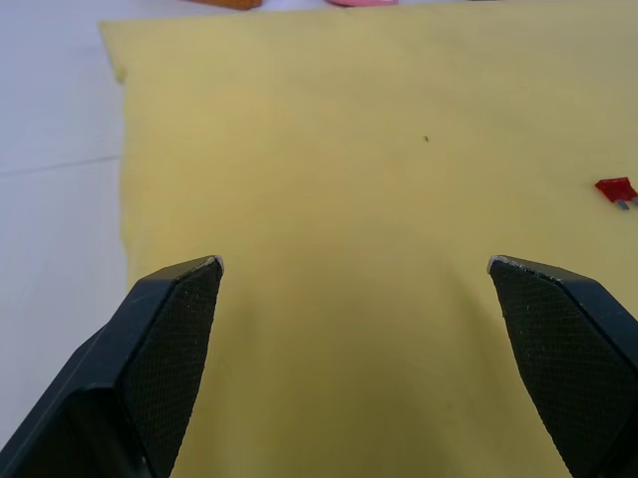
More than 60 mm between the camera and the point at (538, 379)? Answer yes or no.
yes
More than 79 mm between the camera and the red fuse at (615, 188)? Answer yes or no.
yes
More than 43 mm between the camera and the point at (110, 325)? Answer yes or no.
yes
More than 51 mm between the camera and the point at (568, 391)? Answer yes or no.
yes
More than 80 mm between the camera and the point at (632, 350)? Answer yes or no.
no
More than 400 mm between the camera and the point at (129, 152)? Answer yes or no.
no
